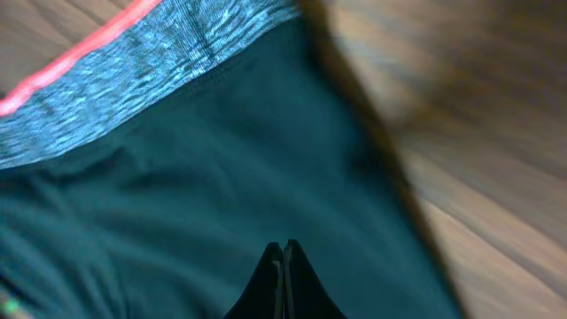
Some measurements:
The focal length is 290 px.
What's the distance from my viewpoint to the point at column 388, row 296? Report lengths in cm. -> Around 14 cm
Tell me how far into the scene the dark cloth at column 222, row 177 sits, measured from the camera. Report lengths in cm. Write 'n/a' for anything that's not in the picture. -> Around 15 cm
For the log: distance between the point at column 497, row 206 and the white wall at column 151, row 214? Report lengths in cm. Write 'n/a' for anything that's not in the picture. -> n/a
Give a pixel on the waistband, and its distance along the optical axis in cm. Write 'n/a' for anything that's not in the picture. -> column 133, row 80, 15 cm
